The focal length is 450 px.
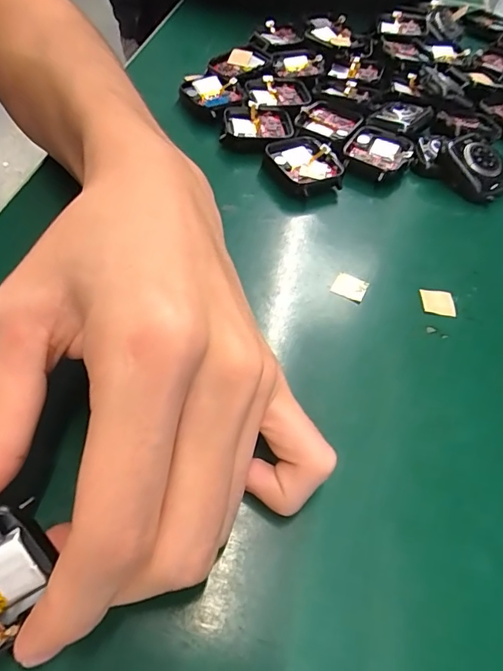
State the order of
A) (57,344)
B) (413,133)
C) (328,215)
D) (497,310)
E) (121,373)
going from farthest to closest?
(413,133)
(328,215)
(497,310)
(57,344)
(121,373)

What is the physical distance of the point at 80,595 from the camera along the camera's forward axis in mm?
98

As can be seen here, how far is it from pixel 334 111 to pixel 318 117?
1.3cm

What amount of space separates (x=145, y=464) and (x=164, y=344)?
0.090 ft

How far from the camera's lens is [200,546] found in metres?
0.110

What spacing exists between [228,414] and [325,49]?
1.115 feet

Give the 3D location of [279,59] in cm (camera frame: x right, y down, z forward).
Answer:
(2.0, -20.9, 34.9)

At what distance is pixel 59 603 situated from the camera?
0.099m

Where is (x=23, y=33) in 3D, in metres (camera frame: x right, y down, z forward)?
(-0.126, -0.166, 0.243)

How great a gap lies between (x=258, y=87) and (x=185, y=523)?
0.307 meters

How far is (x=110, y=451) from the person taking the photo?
3.83 inches

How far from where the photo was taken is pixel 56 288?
0.414 ft

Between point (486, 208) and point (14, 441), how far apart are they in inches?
10.97

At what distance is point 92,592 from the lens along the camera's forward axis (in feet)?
0.321

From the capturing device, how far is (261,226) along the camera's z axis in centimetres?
24.5

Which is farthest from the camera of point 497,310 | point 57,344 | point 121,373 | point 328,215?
point 328,215

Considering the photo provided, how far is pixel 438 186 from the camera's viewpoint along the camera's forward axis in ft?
0.941

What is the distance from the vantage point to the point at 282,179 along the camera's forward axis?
263mm

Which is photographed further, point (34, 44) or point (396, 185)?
point (396, 185)

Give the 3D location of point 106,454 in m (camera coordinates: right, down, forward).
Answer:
(-0.033, 0.027, 0.097)

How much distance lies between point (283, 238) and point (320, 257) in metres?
0.023

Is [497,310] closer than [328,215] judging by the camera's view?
Yes

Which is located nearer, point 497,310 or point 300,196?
point 497,310
